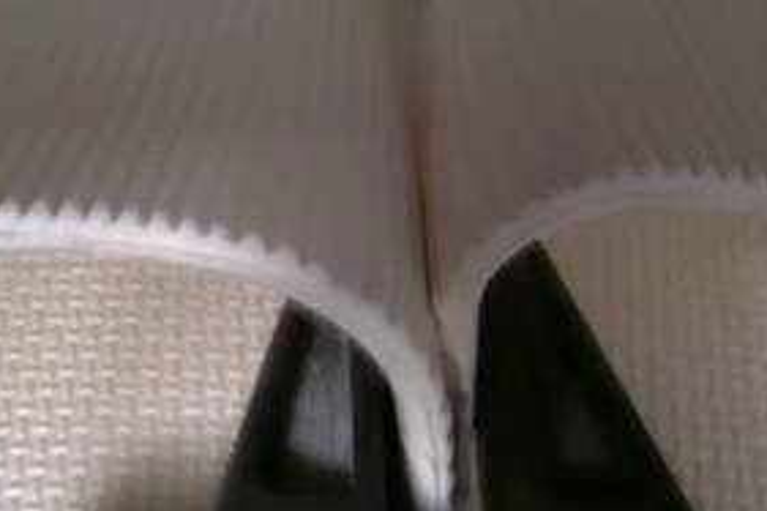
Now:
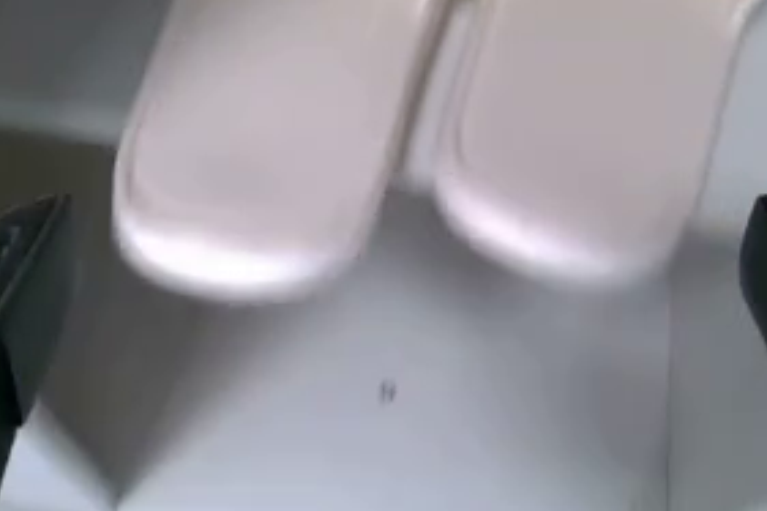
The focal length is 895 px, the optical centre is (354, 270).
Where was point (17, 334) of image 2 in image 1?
on the gripper
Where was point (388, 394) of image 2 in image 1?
out of view
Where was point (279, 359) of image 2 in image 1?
out of view
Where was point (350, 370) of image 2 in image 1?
out of view
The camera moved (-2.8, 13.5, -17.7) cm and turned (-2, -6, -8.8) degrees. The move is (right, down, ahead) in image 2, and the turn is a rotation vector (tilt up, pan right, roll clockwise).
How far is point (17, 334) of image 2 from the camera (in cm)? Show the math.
Same point in image 1: it moves with the camera, so can't triangulate
Estimated depth ≈ 10.1 cm
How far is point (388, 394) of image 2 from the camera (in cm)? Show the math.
Same point in image 1: out of view, so can't triangulate
Estimated depth ≈ 41.0 cm
